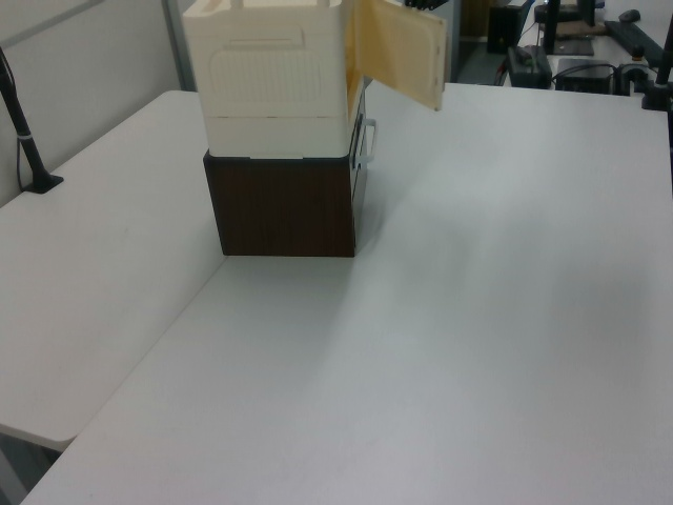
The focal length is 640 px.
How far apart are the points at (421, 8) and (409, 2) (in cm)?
3.3
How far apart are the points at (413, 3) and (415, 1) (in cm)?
0.7
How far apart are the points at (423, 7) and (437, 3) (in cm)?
2.8
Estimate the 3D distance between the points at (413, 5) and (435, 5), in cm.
4.4
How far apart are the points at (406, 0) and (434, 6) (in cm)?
6.6
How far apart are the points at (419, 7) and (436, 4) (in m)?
0.034
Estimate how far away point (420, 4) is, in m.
1.111
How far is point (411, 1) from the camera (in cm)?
109.7
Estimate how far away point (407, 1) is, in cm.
109.4
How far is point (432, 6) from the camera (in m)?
1.127
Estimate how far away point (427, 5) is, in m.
1.119
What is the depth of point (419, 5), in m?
1.112
